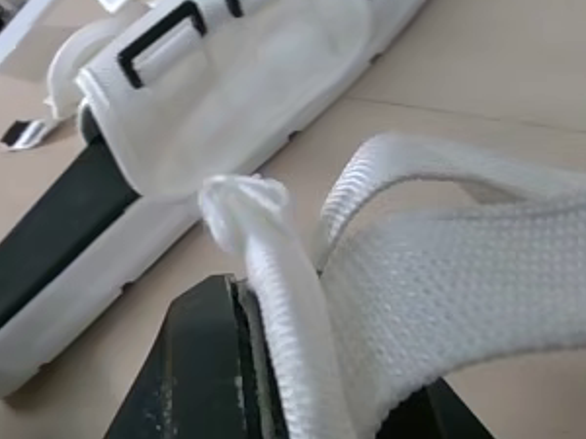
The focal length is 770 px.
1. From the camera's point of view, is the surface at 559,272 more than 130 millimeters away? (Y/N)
N
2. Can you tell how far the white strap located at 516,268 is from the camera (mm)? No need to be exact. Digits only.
67
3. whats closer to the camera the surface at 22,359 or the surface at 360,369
surface at 360,369
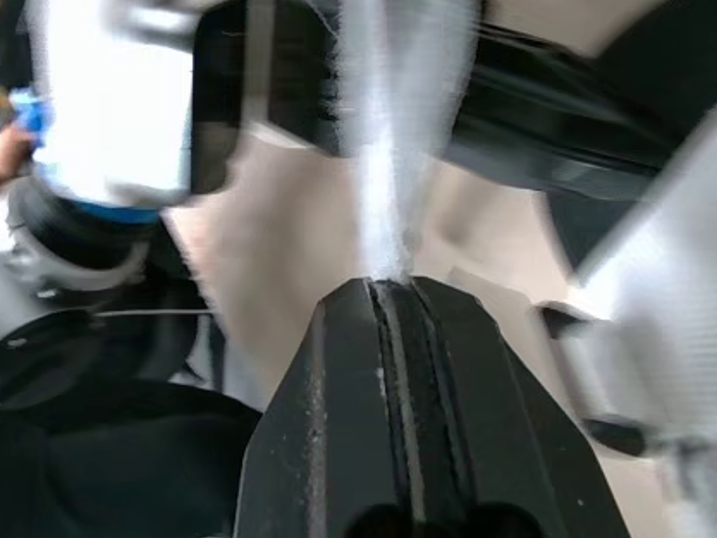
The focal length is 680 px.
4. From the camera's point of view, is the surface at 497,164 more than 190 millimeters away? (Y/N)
N
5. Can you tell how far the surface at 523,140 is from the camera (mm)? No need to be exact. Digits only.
141
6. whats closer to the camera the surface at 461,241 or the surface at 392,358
surface at 392,358
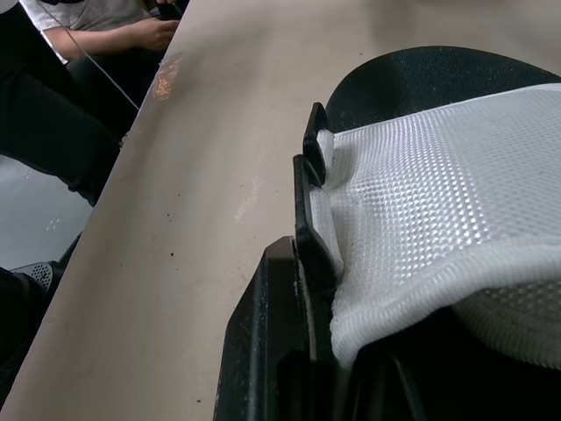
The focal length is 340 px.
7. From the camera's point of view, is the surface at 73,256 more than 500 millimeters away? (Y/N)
N
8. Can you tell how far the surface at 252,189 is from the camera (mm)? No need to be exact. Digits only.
199
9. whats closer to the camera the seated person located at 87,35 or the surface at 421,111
surface at 421,111
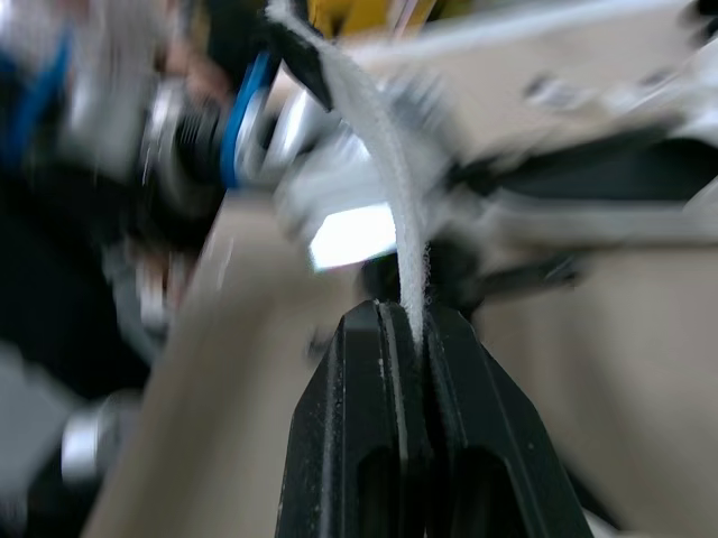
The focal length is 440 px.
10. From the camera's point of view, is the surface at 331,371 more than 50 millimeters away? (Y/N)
Y
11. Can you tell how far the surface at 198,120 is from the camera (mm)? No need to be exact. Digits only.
249
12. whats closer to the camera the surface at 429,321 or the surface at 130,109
surface at 429,321
